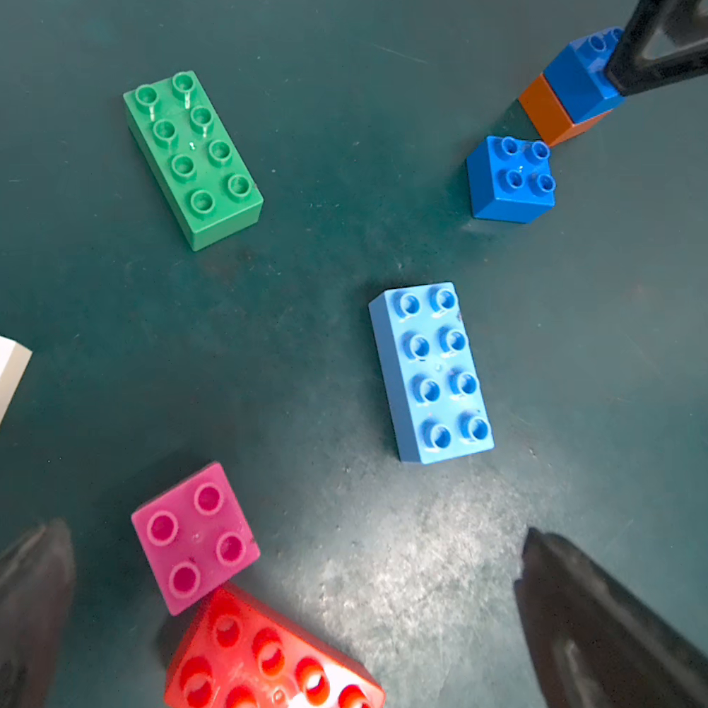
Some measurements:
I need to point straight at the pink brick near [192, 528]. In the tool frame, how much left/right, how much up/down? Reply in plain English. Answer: It's 3.4cm left and 4.3cm down in the gripper's frame.
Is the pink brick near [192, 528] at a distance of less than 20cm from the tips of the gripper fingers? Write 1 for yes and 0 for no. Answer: 1
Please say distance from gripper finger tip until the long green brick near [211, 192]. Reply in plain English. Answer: 13.0cm in a straight line.
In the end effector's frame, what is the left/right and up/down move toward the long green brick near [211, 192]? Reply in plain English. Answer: It's 3.4cm left and 3.8cm up.
